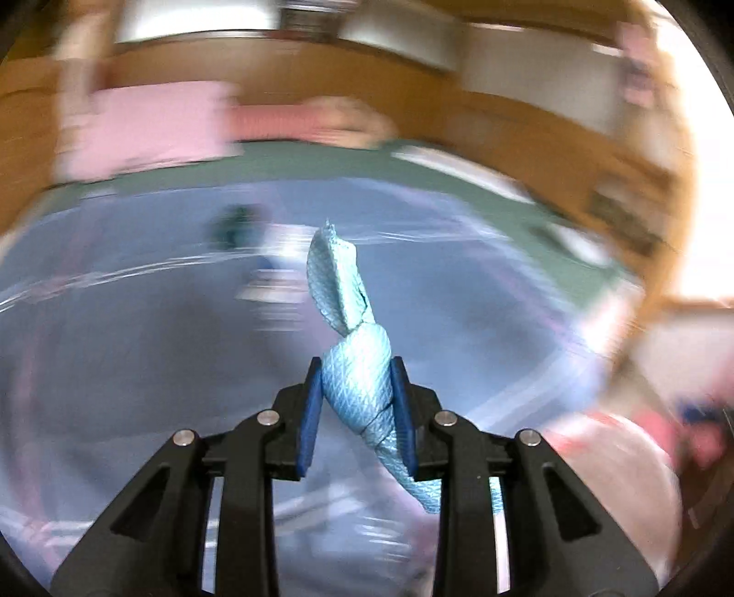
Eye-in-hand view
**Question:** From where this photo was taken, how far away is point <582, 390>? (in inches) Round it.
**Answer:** 11 in or so.

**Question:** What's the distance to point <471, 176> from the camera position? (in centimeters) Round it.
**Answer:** Roughly 103 cm from the viewpoint.

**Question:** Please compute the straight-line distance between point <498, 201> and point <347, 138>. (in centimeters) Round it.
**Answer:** Straight line: 59 cm.

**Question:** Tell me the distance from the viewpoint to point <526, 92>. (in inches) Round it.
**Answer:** About 39 in from the camera.

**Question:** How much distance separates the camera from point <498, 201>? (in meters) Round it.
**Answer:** About 0.84 m.

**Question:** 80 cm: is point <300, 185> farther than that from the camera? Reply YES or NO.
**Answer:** NO

